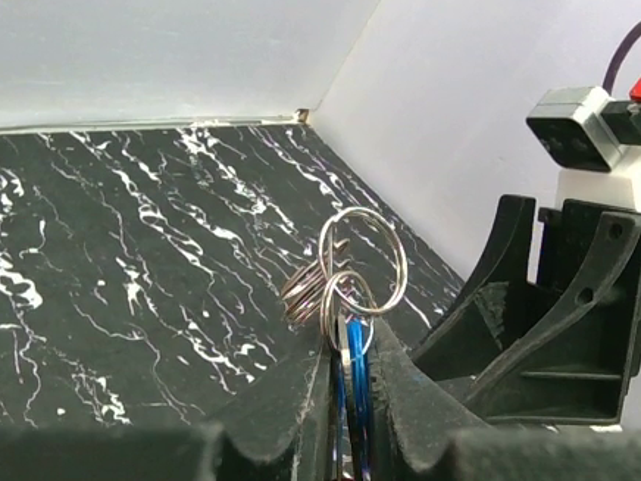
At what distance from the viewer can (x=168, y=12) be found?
641 millimetres

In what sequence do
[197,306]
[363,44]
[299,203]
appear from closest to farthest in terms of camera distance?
1. [197,306]
2. [299,203]
3. [363,44]

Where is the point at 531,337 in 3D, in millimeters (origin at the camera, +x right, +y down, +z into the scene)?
(97, 45, 259)

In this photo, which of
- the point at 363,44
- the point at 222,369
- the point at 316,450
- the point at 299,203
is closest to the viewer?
the point at 316,450

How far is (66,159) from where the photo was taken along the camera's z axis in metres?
0.582

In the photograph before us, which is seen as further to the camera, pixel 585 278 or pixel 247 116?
pixel 247 116

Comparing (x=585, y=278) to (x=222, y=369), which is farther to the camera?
(x=222, y=369)

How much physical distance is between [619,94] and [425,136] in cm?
27.3

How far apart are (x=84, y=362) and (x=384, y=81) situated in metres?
0.636

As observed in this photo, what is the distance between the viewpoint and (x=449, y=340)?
306 mm

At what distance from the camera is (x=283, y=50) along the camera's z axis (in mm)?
815

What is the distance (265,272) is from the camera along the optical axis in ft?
1.973

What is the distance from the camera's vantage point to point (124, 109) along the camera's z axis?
0.677 metres

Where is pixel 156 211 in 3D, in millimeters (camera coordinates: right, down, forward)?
(-164, -29, 590)

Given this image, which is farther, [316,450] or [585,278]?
[585,278]

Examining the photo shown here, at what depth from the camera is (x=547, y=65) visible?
74.3cm

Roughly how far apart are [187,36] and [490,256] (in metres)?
0.501

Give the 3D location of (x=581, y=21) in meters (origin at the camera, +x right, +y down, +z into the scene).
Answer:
(0.329, -0.276, 0.710)

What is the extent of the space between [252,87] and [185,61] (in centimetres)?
13.2

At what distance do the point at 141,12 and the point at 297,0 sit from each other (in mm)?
226

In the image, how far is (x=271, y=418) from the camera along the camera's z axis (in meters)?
0.081

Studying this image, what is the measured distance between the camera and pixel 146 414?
418mm

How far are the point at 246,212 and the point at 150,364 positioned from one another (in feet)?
0.832
